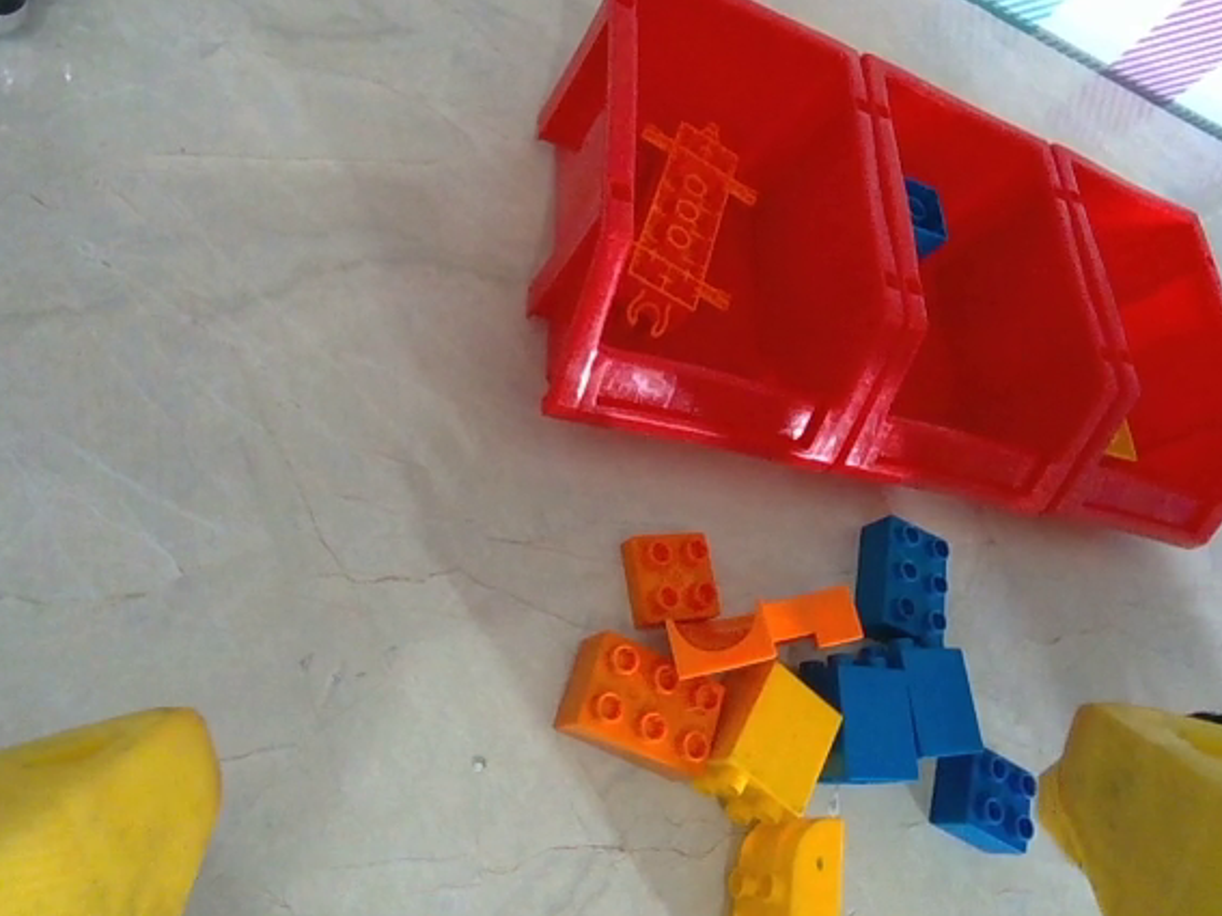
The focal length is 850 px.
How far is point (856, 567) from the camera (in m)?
0.36
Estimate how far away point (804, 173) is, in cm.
37.1
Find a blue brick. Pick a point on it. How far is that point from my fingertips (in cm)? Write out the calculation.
Where the fingertips would meet: at (636, 754), depth: about 9.3 cm
Blue brick: at (983, 792), depth: about 32.0 cm
Forward = object depth - fingertip depth = 32.0 - 9.3 = 22.7 cm
Right of the fingertips: about 13.4 cm
Down from the fingertips: about 10.1 cm
Straight-line distance = sqrt(forward^2 + right^2 + down^2) = sqrt(22.7^2 + 13.4^2 + 10.1^2) = 28.2 cm
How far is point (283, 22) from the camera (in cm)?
32.9
